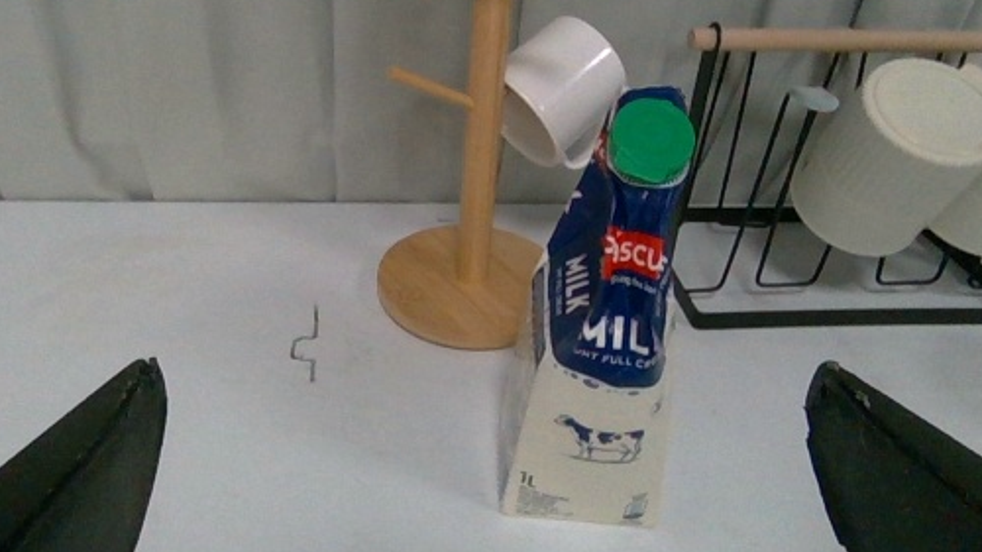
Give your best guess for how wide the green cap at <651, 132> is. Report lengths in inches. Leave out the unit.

1.1

